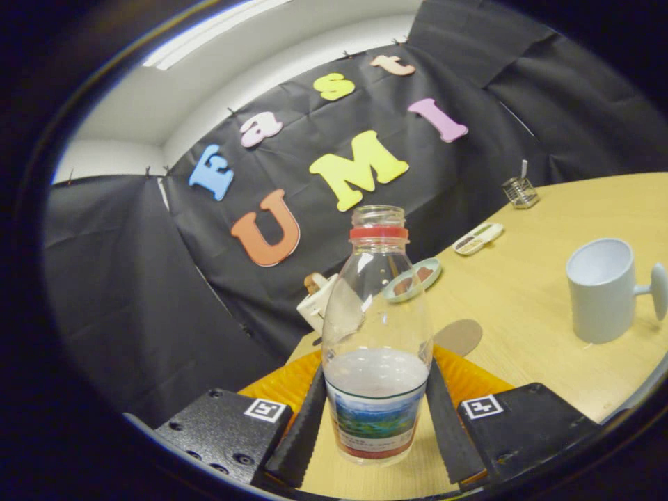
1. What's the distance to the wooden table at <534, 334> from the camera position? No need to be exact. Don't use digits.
One hundred sixty-eight millimetres.
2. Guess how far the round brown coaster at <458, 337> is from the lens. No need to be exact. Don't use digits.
Two hundred seventy millimetres.
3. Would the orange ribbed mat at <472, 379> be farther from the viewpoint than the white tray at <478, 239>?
No.
